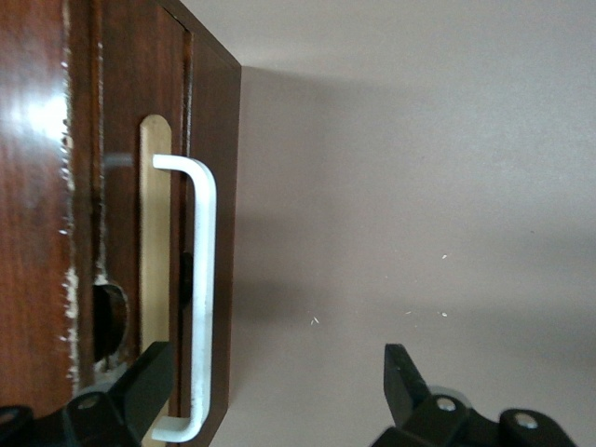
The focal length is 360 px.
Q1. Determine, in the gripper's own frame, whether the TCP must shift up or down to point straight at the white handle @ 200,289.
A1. The gripper should go up.

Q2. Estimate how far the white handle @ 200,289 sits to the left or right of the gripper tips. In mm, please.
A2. About 44 millimeters left, I think.

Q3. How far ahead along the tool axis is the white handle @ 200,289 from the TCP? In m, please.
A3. That'd be 0.033 meters.

